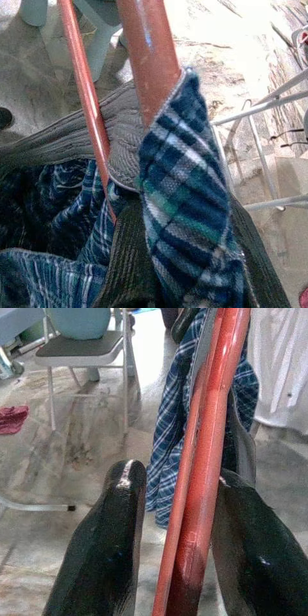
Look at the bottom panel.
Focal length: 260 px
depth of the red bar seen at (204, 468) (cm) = 8.0
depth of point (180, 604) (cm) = 6.9
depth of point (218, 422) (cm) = 8.5
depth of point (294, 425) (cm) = 116.4
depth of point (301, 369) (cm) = 97.4
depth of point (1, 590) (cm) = 84.5
